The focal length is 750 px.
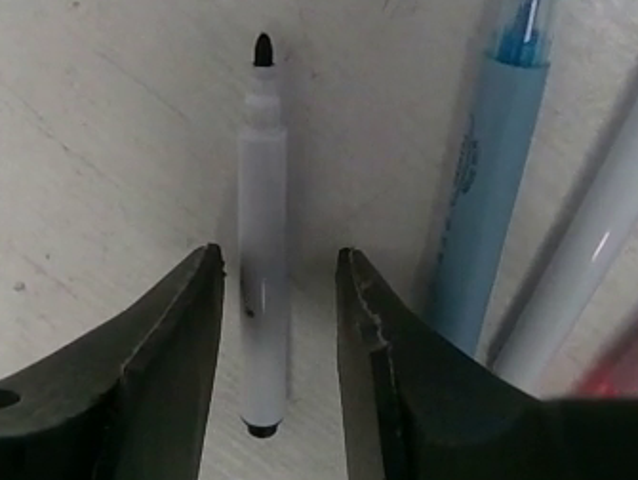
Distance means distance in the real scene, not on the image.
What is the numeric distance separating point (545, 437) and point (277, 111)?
0.353ft

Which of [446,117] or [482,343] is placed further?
[482,343]

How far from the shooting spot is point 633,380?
14.3 centimetres

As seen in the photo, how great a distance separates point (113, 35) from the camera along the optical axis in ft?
0.451

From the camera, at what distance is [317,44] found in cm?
13.0

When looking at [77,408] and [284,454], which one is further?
[284,454]

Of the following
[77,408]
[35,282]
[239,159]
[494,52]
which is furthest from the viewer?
[35,282]

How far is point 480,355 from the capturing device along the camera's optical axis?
15.4 centimetres

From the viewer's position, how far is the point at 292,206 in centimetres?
14.7

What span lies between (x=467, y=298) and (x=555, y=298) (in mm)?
17

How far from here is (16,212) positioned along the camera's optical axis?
16.2cm

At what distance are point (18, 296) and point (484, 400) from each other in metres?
0.128

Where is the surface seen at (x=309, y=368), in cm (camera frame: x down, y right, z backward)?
(2.8, -0.2, -16.5)

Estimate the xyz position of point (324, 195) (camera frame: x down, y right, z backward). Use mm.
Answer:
(-9, 1, -144)

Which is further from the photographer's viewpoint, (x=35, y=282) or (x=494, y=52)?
(x=35, y=282)

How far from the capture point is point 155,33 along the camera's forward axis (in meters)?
0.135

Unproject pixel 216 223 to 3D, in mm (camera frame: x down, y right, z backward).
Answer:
(-3, -21, -153)

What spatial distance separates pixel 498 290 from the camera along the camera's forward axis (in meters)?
0.147

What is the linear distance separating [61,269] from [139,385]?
0.298 ft

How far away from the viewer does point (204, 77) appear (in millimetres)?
138

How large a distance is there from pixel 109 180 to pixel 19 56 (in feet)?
0.098

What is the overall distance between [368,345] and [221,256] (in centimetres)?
6.3

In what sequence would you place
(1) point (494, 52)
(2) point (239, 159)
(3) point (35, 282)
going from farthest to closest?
(3) point (35, 282)
(2) point (239, 159)
(1) point (494, 52)
